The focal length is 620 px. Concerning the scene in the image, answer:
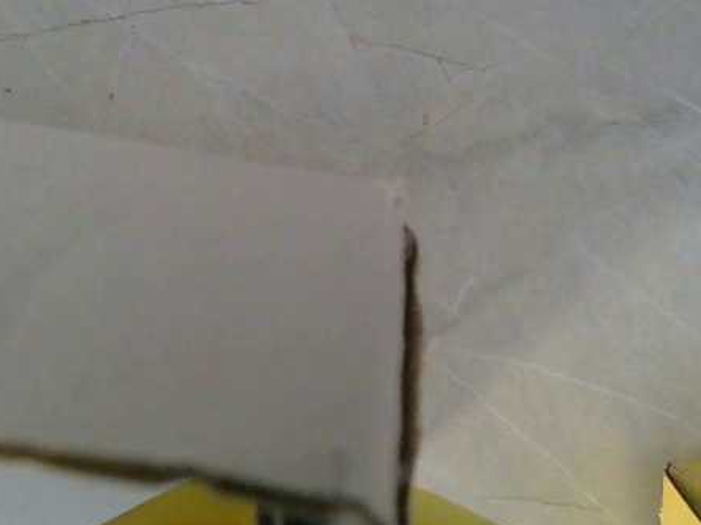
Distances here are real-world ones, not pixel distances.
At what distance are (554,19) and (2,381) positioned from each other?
128 millimetres

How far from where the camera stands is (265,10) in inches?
4.64

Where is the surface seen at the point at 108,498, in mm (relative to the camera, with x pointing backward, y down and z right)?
(-128, 50, -51)

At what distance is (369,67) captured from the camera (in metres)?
0.121

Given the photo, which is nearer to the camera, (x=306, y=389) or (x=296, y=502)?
(x=296, y=502)

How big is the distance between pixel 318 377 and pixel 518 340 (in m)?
0.046

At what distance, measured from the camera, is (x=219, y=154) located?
12.3 cm

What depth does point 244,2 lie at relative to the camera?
0.117 meters

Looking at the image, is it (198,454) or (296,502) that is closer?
(296,502)

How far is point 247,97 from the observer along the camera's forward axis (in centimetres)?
12.1

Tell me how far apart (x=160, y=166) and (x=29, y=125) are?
2.8 centimetres

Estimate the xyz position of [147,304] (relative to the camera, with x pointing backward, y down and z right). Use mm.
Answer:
(-117, 8, -39)

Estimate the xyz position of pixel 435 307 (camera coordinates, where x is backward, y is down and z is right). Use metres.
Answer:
(-0.133, 0.009, 0.018)

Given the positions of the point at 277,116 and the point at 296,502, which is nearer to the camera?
the point at 296,502

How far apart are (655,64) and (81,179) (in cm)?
11.4

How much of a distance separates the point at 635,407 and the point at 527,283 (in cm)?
3.7

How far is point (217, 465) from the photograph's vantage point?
0.112 m

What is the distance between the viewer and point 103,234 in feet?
0.389

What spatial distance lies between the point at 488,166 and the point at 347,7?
4.2 centimetres

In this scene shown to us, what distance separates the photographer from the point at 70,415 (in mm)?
114

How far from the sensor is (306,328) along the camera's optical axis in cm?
11.7
